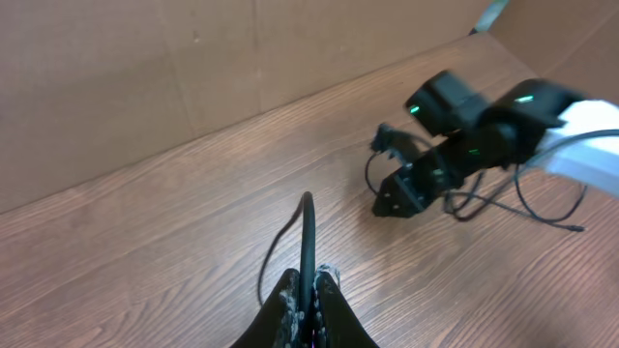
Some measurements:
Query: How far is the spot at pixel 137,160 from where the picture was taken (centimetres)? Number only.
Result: 61.1
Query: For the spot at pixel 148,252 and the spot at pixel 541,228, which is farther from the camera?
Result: spot at pixel 541,228
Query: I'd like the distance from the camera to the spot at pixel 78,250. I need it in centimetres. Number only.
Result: 52.3
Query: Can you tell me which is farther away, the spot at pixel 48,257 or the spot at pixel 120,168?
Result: spot at pixel 120,168
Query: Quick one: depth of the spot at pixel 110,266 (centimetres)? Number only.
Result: 51.7
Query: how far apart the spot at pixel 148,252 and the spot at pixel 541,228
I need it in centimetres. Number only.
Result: 75.9
